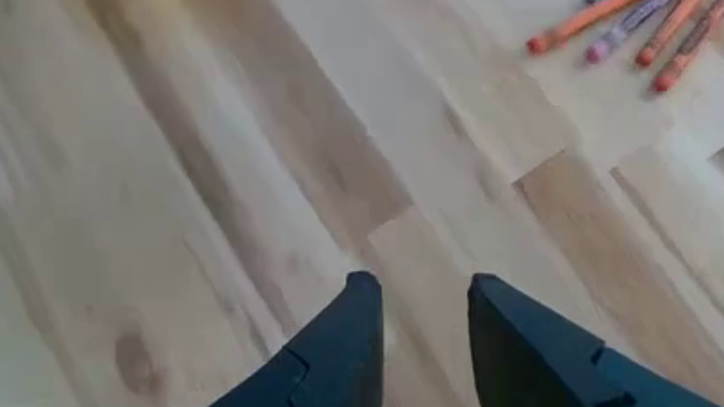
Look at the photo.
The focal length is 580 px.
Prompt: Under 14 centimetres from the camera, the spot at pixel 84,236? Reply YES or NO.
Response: NO.

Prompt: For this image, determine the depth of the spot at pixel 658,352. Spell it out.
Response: Twenty-six centimetres.

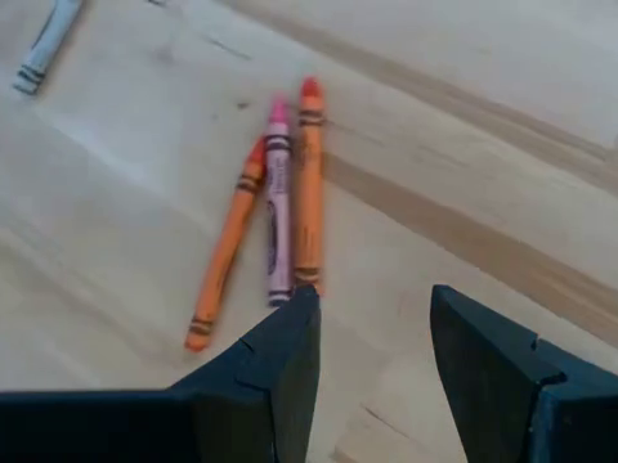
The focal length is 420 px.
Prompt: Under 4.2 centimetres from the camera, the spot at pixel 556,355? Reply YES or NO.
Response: NO.

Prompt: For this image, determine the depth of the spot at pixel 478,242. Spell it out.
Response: Fifteen centimetres.

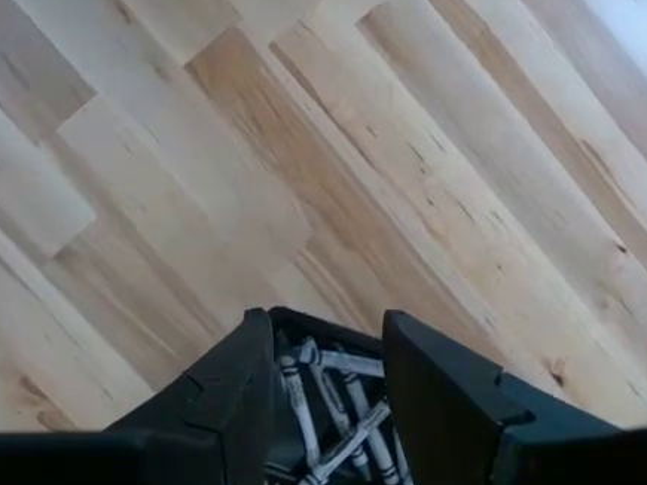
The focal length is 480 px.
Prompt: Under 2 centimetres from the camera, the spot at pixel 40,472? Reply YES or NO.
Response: NO.

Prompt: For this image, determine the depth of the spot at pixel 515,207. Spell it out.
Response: Thirty centimetres.

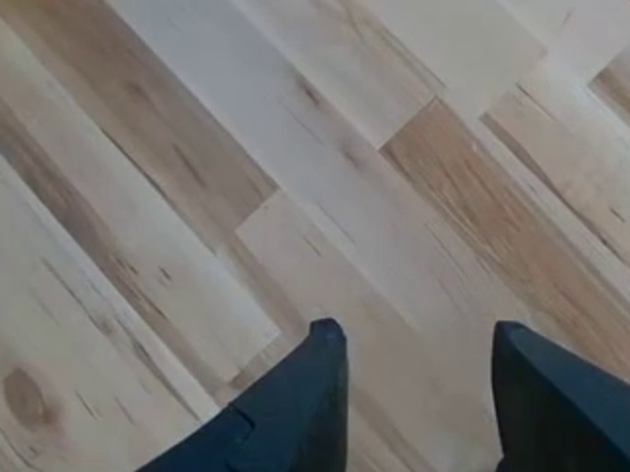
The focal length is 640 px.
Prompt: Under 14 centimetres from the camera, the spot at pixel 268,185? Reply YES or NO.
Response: NO.

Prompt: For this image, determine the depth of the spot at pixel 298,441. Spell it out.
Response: Six centimetres.

